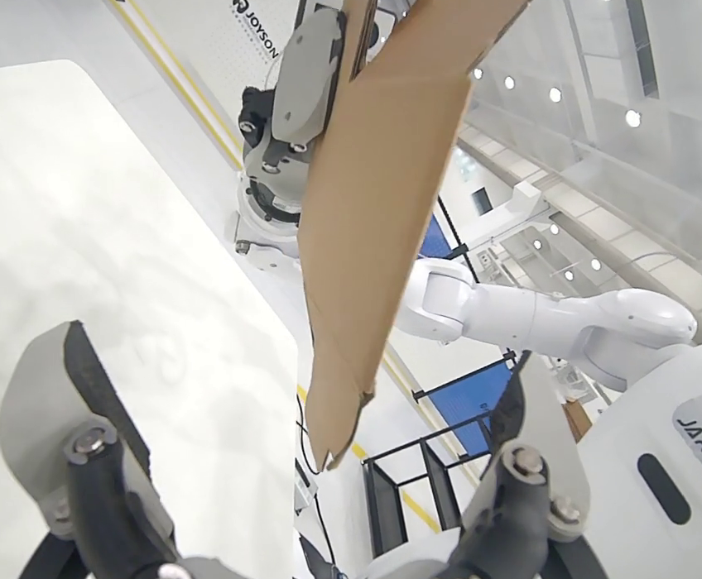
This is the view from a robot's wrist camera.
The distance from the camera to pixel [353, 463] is 2.18 metres.
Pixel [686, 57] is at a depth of 3.36 metres.
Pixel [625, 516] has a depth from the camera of 0.38 metres.
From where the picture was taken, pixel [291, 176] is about 0.26 metres away.
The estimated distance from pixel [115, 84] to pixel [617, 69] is 4.42 metres.
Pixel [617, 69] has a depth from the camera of 4.07 metres.
